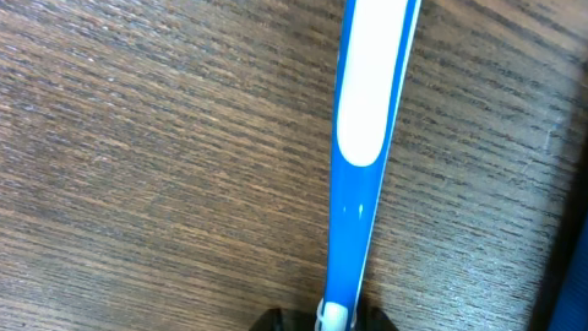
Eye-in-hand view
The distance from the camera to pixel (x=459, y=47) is 64 mm.
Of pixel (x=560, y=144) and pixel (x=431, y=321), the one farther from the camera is pixel (x=431, y=321).
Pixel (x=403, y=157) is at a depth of 73 mm.
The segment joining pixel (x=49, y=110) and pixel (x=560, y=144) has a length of 93 mm.
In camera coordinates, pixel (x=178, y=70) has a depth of 70 mm.
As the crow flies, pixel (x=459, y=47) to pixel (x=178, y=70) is 47 mm.
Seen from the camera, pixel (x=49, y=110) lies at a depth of 75 mm.
